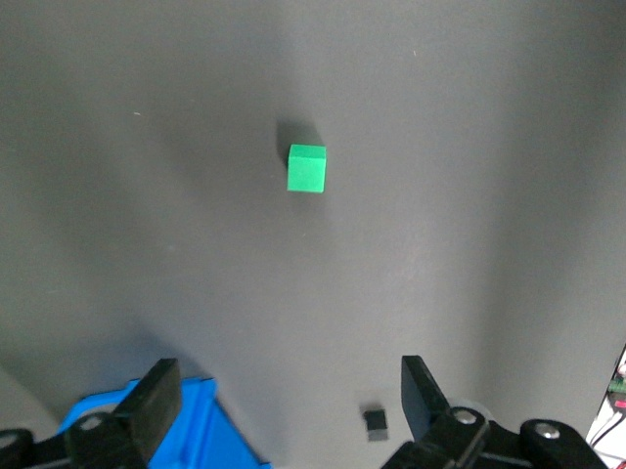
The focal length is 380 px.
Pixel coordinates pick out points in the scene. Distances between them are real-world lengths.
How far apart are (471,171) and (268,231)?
0.23 m

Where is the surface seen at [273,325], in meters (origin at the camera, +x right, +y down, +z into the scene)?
(-0.060, 0.122, 0.529)

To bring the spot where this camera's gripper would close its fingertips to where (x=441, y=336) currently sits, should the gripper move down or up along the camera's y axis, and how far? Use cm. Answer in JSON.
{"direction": "down", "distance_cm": 7.7}

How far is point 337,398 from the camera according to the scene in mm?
619

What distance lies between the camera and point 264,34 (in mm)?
333

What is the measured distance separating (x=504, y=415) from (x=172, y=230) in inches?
24.18

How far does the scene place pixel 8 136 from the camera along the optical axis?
38.6 centimetres

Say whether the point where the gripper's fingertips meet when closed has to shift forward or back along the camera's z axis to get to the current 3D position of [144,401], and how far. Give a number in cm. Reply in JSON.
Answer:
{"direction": "back", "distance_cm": 4.4}

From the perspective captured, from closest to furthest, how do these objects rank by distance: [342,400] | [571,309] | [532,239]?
[532,239] → [571,309] → [342,400]

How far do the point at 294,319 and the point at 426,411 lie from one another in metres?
0.42

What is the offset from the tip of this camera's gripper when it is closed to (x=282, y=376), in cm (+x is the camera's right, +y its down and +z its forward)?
(-4.2, 15.3, 42.5)

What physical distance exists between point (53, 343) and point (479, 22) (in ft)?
2.20

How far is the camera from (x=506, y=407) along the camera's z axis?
2.068 ft

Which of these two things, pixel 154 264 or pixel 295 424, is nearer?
pixel 154 264

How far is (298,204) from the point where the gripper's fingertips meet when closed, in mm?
280

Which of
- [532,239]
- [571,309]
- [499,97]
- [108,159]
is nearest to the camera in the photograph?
[499,97]

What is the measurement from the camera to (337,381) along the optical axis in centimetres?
59.7

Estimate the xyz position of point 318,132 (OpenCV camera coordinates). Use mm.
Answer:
(2, -107, 380)

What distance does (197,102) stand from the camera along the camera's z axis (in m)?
0.36

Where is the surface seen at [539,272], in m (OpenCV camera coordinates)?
(0.281, 0.042, 0.473)

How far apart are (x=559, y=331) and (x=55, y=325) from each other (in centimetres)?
71.5

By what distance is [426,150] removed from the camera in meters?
0.39

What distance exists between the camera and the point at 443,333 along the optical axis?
53.5 centimetres

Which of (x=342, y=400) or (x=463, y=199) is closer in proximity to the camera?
(x=463, y=199)

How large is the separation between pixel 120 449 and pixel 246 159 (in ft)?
1.10

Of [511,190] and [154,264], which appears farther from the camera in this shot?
[154,264]

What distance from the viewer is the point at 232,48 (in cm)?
33.9
